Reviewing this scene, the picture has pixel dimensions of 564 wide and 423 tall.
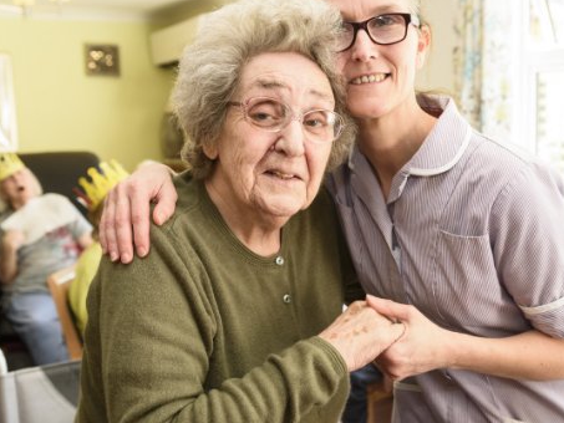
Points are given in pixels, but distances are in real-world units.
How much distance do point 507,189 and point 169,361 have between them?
54cm

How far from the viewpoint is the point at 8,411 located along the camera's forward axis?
5.24ft

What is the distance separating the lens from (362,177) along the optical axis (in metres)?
1.21

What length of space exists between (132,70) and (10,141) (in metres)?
1.46

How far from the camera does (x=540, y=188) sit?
102cm

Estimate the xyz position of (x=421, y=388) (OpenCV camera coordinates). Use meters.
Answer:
(0.24, 0.31, 1.17)

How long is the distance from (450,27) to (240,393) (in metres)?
3.50

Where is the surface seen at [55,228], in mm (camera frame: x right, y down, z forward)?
(-1294, 96, 4050)

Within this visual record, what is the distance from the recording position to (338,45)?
110 centimetres

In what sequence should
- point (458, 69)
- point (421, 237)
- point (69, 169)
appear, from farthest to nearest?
point (69, 169), point (458, 69), point (421, 237)

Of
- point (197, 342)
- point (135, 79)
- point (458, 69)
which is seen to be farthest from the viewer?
point (135, 79)

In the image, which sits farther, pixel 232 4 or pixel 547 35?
pixel 547 35

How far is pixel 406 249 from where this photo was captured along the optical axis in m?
1.13

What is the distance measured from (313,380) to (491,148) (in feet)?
1.56

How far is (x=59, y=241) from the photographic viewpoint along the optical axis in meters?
4.03

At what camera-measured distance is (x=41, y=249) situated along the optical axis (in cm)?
397

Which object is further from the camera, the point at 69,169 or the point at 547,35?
the point at 69,169

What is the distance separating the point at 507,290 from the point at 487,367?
0.12m

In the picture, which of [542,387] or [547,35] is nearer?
[542,387]

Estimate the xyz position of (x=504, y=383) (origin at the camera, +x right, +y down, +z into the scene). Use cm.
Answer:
(36, 28, 109)

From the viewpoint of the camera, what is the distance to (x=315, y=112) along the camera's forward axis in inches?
41.7

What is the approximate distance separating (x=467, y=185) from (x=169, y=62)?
656 centimetres

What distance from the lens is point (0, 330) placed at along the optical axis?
3.72 m
